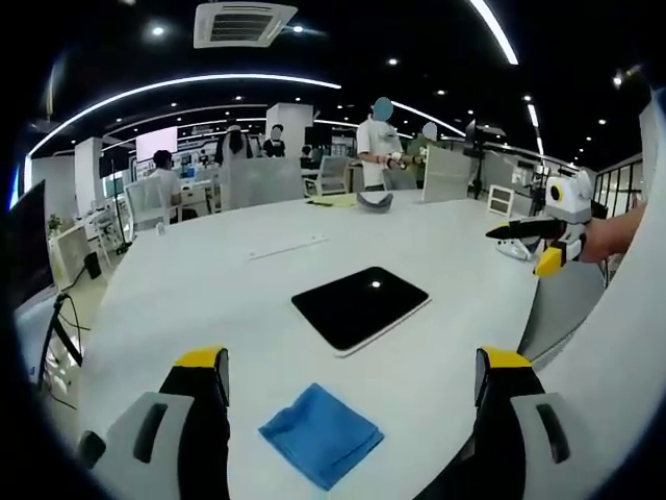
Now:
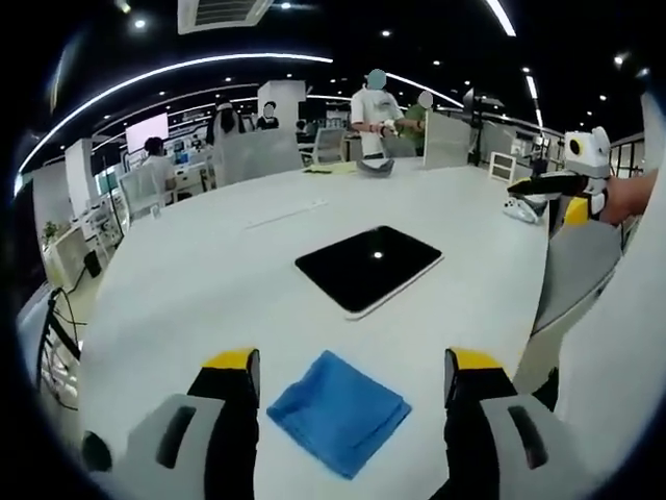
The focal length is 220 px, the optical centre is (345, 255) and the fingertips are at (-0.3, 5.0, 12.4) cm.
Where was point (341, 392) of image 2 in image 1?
[325, 418]
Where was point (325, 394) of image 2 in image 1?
[311, 420]
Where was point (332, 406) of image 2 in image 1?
[316, 430]
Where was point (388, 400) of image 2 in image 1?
[364, 428]
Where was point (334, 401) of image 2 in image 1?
[318, 426]
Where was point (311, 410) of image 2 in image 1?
[298, 432]
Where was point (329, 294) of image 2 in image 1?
[320, 332]
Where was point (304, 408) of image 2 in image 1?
[292, 430]
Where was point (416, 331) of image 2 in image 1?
[398, 369]
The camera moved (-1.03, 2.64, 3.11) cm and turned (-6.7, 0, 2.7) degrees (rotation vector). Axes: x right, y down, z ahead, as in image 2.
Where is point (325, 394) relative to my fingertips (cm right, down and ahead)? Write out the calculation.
In image 1: (311, 420)
Lens distortion: too large to triangulate
Depth ≈ 16.9 cm
Right of the camera ≈ -1.8 cm
Down from the camera ≈ 12.6 cm
From the fingertips = (right, down, depth) − fingertips = (-1.8, 12.6, 16.9) − (-0.3, 5.0, 12.4) = (-1.5, 7.6, 4.5) cm
Would the fingertips close on that exact spot? no
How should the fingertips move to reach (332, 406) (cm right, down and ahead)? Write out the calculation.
In image 1: (316, 430)
Lens distortion: too large to triangulate
Depth ≈ 16.0 cm
Right of the camera ≈ -1.2 cm
Down from the camera ≈ 13.3 cm
From the fingertips = (right, down, depth) − fingertips = (-1.2, 13.3, 16.0) − (-0.3, 5.0, 12.4) = (-0.9, 8.3, 3.6) cm
Would the fingertips close on that exact spot? no
